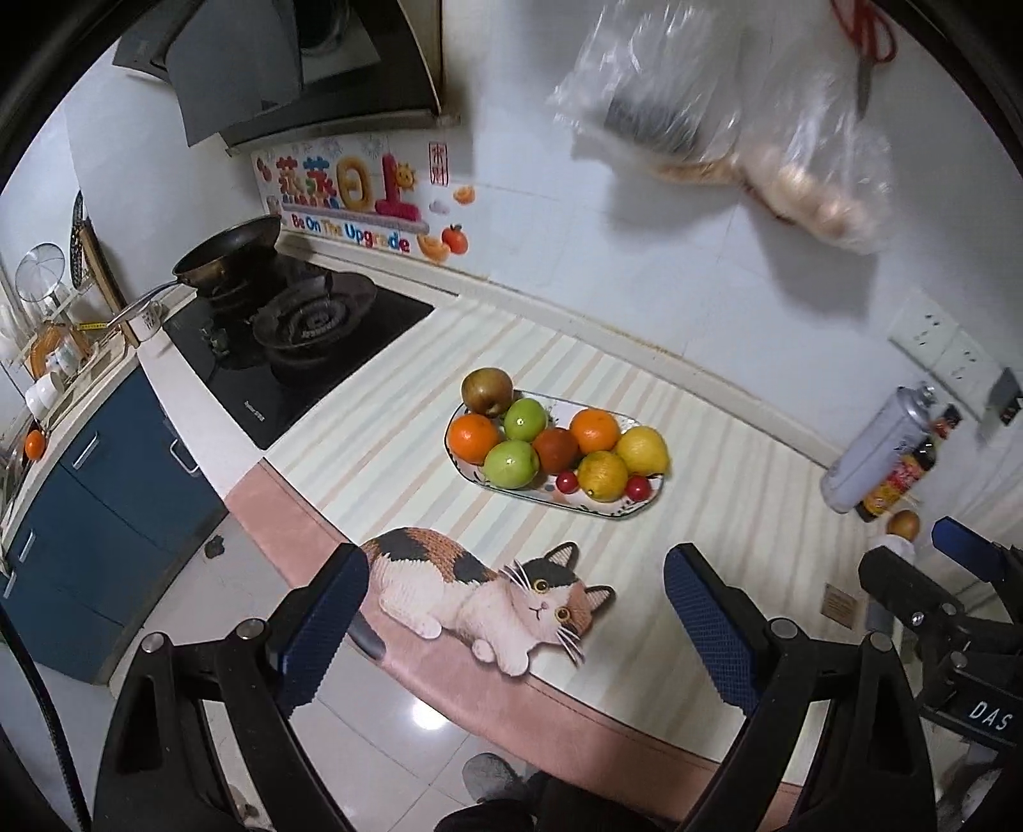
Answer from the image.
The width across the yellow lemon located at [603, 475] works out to 58 mm.
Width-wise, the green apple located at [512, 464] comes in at 60 mm.
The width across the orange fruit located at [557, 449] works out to 48 mm.
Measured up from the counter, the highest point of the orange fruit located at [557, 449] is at 58 mm.
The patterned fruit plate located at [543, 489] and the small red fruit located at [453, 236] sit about 492 mm from each other.
